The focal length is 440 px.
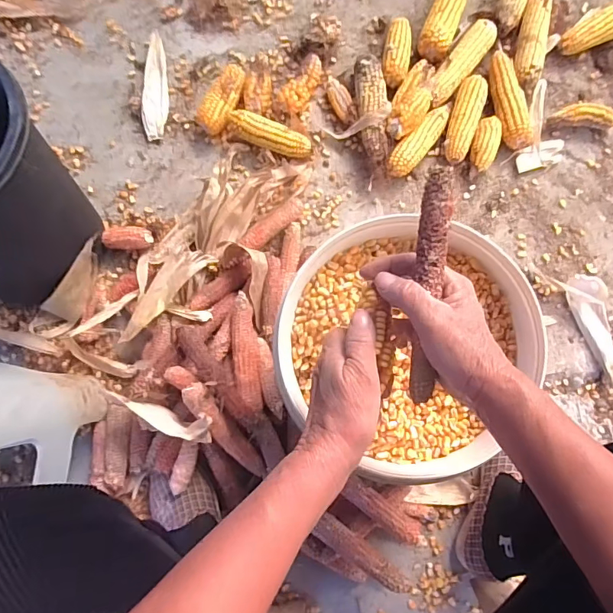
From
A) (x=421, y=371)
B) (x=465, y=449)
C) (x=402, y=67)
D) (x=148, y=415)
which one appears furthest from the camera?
(x=402, y=67)

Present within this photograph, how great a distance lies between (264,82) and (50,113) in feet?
1.150

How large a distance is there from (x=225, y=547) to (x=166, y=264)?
496 mm

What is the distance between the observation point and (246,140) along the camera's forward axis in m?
0.746

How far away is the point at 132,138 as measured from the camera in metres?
0.781

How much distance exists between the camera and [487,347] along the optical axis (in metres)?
0.284

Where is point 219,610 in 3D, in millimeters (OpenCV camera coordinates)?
(-46, 166, 231)

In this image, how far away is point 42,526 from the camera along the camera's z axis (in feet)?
0.861

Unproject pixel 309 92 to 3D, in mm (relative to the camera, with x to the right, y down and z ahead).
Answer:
(14, -343, 763)

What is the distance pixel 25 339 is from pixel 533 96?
88.9 cm

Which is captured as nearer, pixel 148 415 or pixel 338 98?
pixel 148 415

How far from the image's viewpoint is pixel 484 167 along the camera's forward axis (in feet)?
2.304

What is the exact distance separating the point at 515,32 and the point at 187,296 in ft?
2.306

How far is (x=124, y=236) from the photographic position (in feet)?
2.288

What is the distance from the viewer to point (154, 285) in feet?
2.176

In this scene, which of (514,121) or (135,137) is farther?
(135,137)

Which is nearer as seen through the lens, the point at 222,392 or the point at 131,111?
the point at 222,392

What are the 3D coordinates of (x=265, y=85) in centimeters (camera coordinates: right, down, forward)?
(-5.6, -34.6, 75.5)

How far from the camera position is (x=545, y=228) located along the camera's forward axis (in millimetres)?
691

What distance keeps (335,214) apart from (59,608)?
60.0 cm

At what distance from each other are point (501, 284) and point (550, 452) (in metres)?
0.227

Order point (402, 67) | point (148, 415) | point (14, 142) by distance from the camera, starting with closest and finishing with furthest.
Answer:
1. point (14, 142)
2. point (148, 415)
3. point (402, 67)

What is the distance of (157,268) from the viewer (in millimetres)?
694
